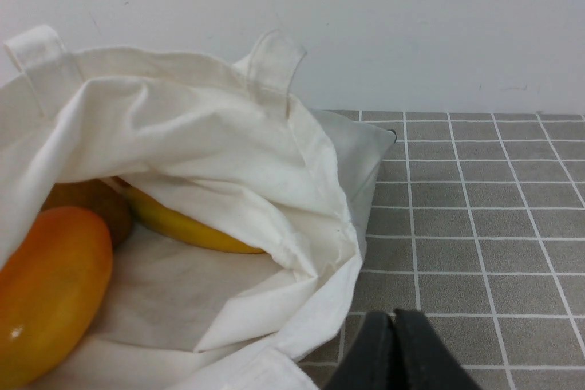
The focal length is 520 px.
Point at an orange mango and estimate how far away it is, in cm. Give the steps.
Position in the image: (51, 285)
Edges: (56, 208), (56, 366)
Size in the image = 366 - 208 = 158 px
True size ~ 10.2 cm
Distance = focal length * true size / size in the image = 520 * 10.2 / 158 = 33.6 cm
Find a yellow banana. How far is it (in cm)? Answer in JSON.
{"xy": [184, 229], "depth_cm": 39.3}
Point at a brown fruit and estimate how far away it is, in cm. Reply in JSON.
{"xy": [92, 199], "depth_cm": 38.9}
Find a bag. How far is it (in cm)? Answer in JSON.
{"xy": [229, 148], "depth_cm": 34.8}
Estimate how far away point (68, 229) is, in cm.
33.5
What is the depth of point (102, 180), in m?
0.410
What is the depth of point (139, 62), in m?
0.327
